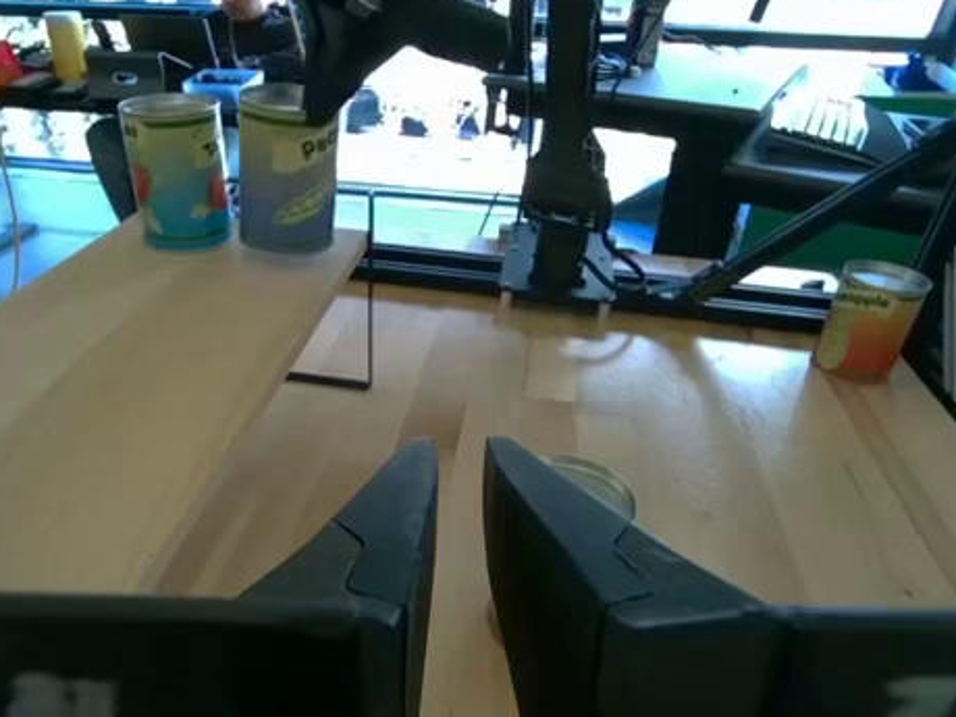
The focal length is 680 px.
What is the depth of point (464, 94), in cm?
324.6
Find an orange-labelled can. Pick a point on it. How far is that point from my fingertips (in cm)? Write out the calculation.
Where the fingertips would meet: at (456, 467), depth ≈ 11.0 cm
Orange-labelled can: at (884, 289), depth ≈ 58.5 cm
Ahead = object depth - fingertip depth = 58.5 - 11.0 = 47.5 cm
Right of the fingertips ≈ 41.9 cm
Down from the fingertips ≈ -7.2 cm
Total distance = √(ahead² + right² + down²) = √(47.5² + 41.9² + (-7.2)²) = 63.7 cm
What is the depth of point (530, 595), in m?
0.078
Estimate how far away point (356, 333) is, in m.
0.691
